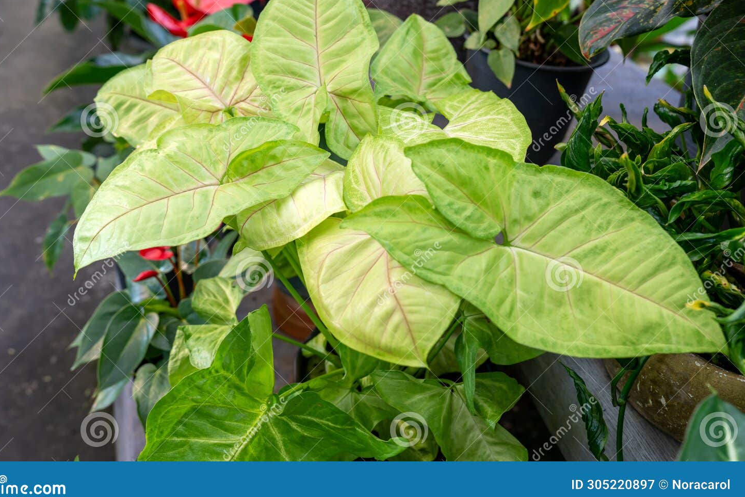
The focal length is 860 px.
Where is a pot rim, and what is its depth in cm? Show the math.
Position in the image: (575, 69)
Edge pixels: (468, 58), (604, 62)
Span in pixels = sqrt((604 - 468)^2 + (62 - 58)^2) = 136 px
Real span ≈ 14.8 cm
Distance = focal length * real span / span in pixels = 860 * 14.8 / 136 = 93.6 cm
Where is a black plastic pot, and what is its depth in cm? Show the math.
Position in the image: (538, 95)
Edge pixels: (464, 64), (590, 100)
Span in pixels = sqrt((590 - 464)^2 + (100 - 64)^2) = 131 px
Real span ≈ 14.2 cm
Distance = focal length * real span / span in pixels = 860 * 14.2 / 131 = 93.2 cm
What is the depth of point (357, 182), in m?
0.616
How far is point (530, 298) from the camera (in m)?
0.550
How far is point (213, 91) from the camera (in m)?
0.735
